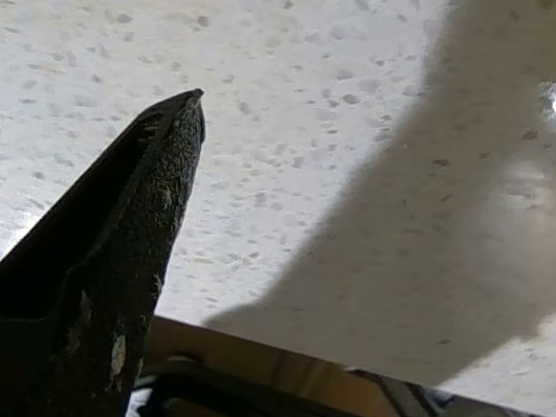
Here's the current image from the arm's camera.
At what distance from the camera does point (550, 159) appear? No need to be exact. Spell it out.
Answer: seventeen centimetres
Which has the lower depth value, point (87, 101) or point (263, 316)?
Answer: point (87, 101)
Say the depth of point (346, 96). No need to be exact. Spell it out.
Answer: seventeen centimetres
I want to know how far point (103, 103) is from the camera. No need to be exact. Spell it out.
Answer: nineteen centimetres
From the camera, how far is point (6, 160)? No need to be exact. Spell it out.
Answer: twenty-one centimetres
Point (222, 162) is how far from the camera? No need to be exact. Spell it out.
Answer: twenty centimetres
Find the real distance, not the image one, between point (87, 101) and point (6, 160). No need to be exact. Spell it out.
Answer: four centimetres
